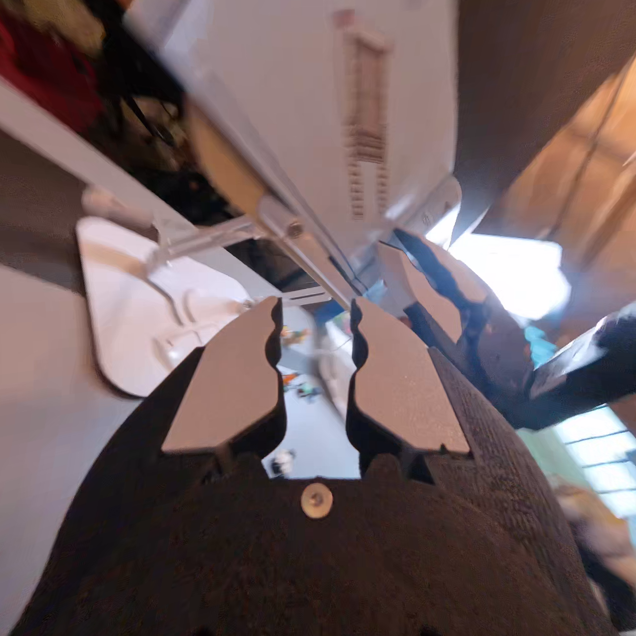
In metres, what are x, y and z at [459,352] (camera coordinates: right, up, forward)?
(0.099, -0.024, 0.187)

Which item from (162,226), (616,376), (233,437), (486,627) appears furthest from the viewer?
(162,226)

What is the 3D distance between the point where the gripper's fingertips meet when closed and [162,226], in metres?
0.28

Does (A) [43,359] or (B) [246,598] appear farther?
(A) [43,359]

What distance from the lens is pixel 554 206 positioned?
3.61 meters

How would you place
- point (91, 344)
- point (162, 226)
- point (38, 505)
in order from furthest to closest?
point (162, 226), point (91, 344), point (38, 505)

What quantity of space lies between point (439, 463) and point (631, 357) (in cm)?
15.6

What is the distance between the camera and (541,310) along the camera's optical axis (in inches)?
23.34

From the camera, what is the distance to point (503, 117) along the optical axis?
0.679 feet

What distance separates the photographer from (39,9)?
1.60 m

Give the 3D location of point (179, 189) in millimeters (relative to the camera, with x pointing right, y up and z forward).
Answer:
(-848, 785, 1636)

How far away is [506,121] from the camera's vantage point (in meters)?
0.21

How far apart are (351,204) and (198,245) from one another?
0.403 ft

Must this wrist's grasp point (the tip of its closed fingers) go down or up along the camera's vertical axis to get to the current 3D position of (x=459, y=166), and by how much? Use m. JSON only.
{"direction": "up", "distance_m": 0.113}

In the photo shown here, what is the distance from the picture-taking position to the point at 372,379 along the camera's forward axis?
0.08 metres

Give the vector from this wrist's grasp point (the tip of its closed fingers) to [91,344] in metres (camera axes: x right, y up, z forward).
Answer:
(-0.153, -0.027, 0.037)

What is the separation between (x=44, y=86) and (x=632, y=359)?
166.3cm

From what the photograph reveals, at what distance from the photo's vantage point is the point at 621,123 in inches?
96.72

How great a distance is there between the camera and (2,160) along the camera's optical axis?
0.632 ft

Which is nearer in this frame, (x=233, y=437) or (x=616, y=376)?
(x=233, y=437)

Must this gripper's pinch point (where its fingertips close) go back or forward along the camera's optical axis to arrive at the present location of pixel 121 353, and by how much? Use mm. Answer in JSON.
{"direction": "forward", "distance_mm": 47}

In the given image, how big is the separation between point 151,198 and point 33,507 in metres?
0.32

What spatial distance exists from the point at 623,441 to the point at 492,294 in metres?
6.14

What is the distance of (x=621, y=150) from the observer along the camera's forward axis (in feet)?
8.43

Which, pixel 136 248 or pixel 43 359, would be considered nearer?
pixel 43 359

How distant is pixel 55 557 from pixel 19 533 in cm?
12.1

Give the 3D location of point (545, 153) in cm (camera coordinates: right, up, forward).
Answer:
(281.5, 203.6, 330.3)
